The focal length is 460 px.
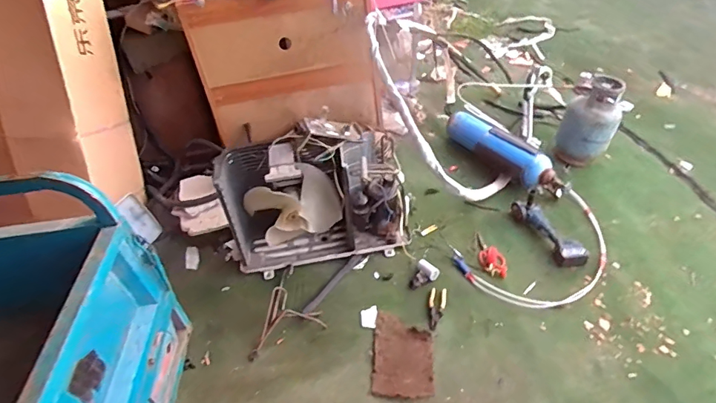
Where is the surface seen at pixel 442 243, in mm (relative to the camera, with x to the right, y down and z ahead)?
(389, 191, 2118)

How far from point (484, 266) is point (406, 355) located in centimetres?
51.6

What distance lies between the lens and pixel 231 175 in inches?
73.20

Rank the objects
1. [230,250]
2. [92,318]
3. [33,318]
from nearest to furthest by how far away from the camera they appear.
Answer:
1. [92,318]
2. [33,318]
3. [230,250]

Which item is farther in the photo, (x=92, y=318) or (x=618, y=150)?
(x=618, y=150)

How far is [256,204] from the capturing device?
6.451ft

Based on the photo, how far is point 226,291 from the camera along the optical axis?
6.838 feet

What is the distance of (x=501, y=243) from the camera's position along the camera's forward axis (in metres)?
2.115

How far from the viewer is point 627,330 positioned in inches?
68.85

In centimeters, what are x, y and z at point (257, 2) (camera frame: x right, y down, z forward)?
(-47.5, -94.3, 217.2)

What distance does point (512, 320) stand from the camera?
1818mm

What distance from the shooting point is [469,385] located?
163.6 cm

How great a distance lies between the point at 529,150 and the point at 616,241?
0.571 m

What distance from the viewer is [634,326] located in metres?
1.763

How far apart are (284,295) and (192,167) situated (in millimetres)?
1206

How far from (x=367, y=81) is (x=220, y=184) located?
1029mm

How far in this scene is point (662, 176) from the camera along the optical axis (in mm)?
2357

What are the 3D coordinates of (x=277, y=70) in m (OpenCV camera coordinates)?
(-0.427, -0.696, 2.443)

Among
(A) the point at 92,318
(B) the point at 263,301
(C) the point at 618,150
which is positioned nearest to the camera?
(A) the point at 92,318

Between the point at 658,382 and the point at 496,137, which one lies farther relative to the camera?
the point at 496,137

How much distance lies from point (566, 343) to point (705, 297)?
610 mm

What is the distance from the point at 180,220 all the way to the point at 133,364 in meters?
1.316

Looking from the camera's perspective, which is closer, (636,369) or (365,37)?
(636,369)
